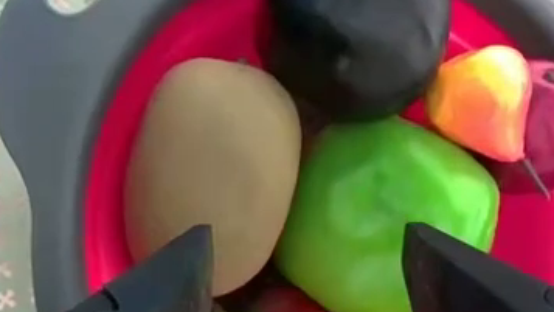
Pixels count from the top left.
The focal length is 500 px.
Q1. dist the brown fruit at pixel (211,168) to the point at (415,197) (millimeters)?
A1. Straight line: 61 millimeters.

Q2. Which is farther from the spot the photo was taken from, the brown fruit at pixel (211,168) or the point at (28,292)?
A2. That's the point at (28,292).

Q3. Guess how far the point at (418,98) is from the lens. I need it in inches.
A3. It's 5.9 inches away.

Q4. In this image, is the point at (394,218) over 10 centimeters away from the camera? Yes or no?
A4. yes

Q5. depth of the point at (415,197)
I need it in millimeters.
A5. Somewhere near 150 millimeters.

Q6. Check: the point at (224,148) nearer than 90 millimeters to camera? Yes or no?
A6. no

